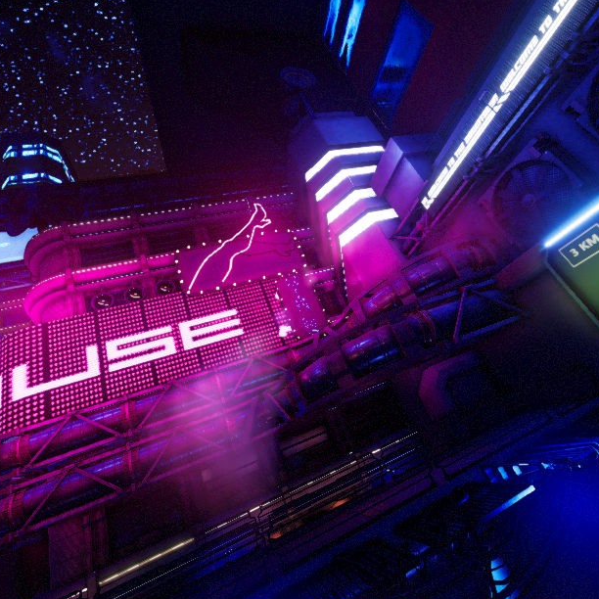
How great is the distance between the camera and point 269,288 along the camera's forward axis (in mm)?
24327

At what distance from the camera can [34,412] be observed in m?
17.8

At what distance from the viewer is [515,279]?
1394 cm

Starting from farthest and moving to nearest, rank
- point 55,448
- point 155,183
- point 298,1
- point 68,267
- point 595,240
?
1. point 298,1
2. point 155,183
3. point 68,267
4. point 55,448
5. point 595,240

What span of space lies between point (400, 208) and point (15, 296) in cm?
7153

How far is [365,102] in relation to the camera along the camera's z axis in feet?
113

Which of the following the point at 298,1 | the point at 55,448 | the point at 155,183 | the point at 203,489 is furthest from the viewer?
the point at 298,1

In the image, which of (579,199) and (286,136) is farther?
(286,136)

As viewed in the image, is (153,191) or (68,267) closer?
(68,267)

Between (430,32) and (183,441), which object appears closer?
(183,441)

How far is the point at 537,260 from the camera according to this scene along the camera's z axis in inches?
507

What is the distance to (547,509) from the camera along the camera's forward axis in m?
14.2

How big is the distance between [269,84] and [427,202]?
109 ft

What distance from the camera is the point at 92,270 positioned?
76.2ft

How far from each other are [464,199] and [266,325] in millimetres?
14960

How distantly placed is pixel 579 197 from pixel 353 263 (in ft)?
44.7

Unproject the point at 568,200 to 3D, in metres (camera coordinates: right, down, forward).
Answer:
(11.91, -4.41, 13.86)

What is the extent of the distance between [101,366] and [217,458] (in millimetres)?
9171

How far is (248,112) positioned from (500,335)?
45213mm

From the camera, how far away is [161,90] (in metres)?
47.7

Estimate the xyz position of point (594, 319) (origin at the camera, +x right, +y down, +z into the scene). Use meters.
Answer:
(10.53, 0.71, 11.21)

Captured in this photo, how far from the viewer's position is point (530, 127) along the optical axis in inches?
585

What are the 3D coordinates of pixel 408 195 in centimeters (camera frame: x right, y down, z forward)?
(760, -728, 2174)
